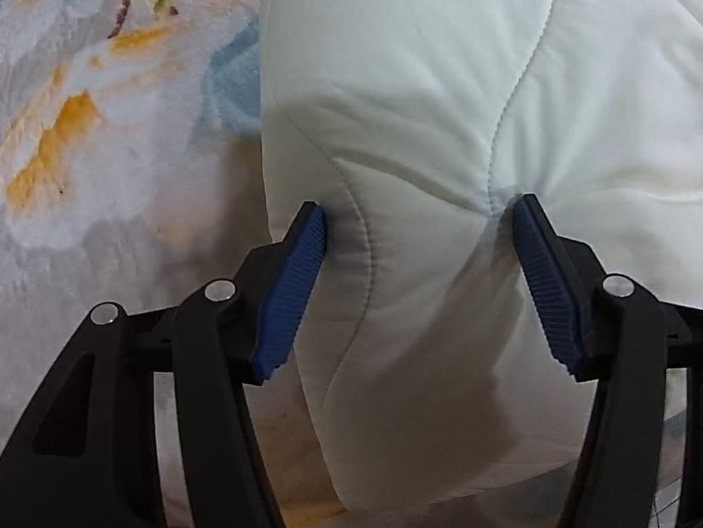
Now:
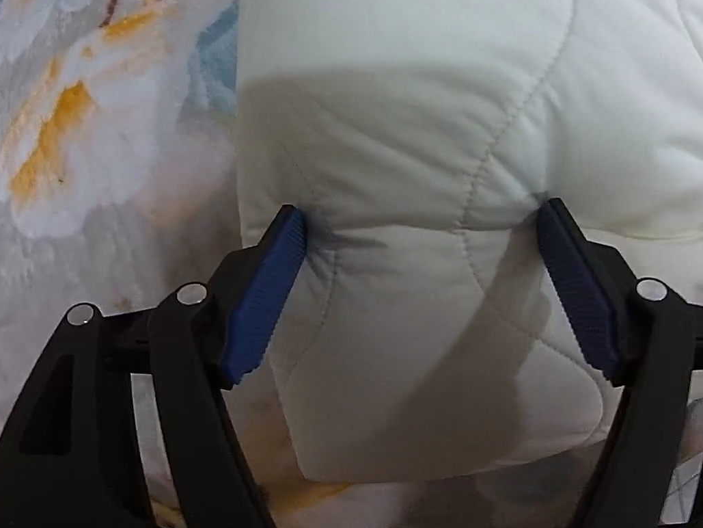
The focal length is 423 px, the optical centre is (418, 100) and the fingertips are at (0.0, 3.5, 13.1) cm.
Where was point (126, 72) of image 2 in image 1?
[135, 86]
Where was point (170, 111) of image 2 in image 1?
[182, 130]
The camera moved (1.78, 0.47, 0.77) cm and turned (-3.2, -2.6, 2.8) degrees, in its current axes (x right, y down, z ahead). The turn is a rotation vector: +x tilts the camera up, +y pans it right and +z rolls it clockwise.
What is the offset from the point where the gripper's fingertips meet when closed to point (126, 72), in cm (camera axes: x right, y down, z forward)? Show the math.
Same point in image 1: (135, 86)
Lens distortion: too large to triangulate
Estimated depth: about 21.7 cm
Right of the camera: about -18.2 cm
Down from the camera: about -1.8 cm
Offset = (right, down, depth) - fingertips = (-18.2, -1.8, 21.7) - (0.0, 3.5, 13.1) = (-18.2, -5.3, 8.6) cm
Between the fingers? no
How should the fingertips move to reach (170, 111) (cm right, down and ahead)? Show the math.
Same point in image 1: (182, 130)
Lens distortion: too large to triangulate
Estimated depth: about 21.2 cm
Right of the camera: about -14.2 cm
Down from the camera: about 0.6 cm
Offset = (right, down, depth) - fingertips = (-14.2, 0.6, 21.2) - (0.0, 3.5, 13.1) = (-14.2, -2.9, 8.1) cm
Between the fingers? no
